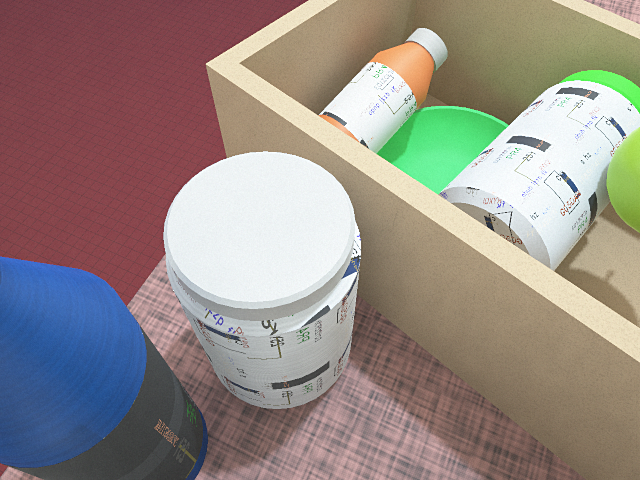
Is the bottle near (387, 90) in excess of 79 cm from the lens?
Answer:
nope
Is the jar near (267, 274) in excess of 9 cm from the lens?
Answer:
yep
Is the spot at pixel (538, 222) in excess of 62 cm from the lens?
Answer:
nope
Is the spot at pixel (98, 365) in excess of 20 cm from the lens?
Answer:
nope
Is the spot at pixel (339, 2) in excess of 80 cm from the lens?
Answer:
nope
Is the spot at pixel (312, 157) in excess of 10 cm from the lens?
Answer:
yep
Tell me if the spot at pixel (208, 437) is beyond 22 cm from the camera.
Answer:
yep
